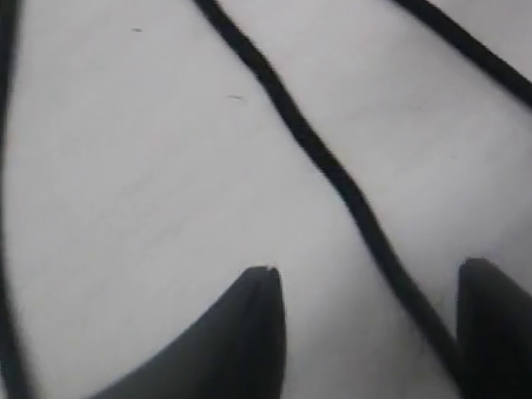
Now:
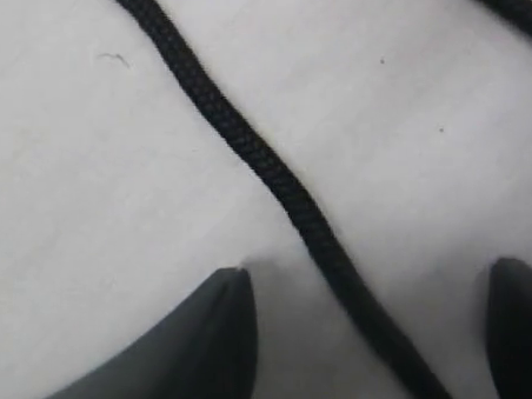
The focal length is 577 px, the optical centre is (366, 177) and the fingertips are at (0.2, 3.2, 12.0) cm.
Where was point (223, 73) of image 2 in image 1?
[308, 108]
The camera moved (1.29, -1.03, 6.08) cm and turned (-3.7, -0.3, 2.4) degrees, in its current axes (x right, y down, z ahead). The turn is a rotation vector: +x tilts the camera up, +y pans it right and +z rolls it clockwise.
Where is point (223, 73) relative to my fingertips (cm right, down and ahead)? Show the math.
In image 1: (308, 108)
Lens distortion: small
Corrected for the turn = (308, 108) rotated by (3.7, 0.3, -2.4) degrees = (307, 72)
Disparity in x = 307 − 223 = 84 px
Pixels from centre = 307 − 366 = -59 px
Depth = (focal length × move right − pixels from centre × move ahead) ÷ disparity = (577 × 1.29 − (-59) × 6.08) ÷ 84 = (744.33 − (-358.72)) ÷ 84 = 1103.05 ÷ 84 = 13.1 cm
Right of the camera = (x − centre x) × depth ÷ focal length = (223 − 366) × 13.1 ÷ 577 = -3.2 cm
Down from the camera = (y − centre y) × depth ÷ focal length = (73 − 177) × 13.1 ÷ 577 = -2.4 cm
From the fingertips = (right, down, depth) − fingertips = (-3.2, -2.4, 13.1) − (0.2, 3.2, 12.0) = (-3.4, -5.6, 1.1) cm
If I closed now, would that point be between the fingertips? no
